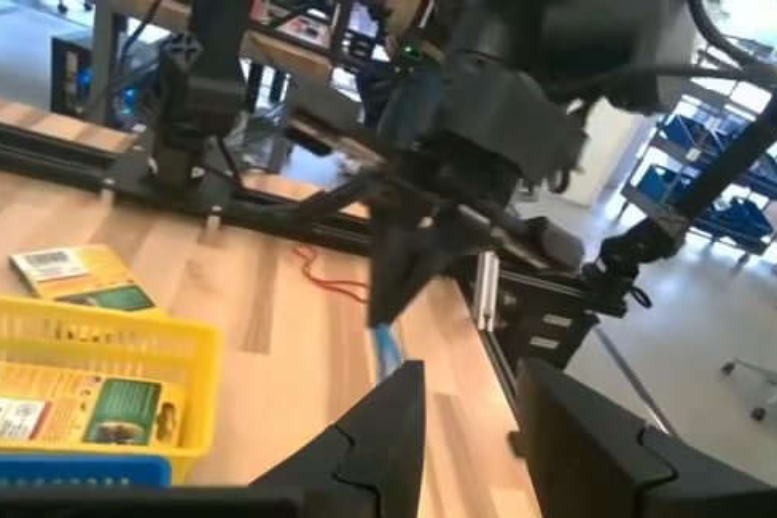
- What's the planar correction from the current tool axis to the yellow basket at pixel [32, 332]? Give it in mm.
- Left 262 mm; down 79 mm
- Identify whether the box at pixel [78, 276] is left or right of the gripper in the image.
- Left
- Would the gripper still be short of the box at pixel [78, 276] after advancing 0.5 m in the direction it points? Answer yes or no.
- No
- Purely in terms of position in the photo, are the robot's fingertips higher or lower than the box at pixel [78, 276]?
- Lower
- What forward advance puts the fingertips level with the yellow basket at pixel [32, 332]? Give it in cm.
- 19.7 cm
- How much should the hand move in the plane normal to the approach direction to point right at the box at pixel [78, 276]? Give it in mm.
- Left 301 mm; down 76 mm
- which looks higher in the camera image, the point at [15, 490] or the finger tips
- The finger tips
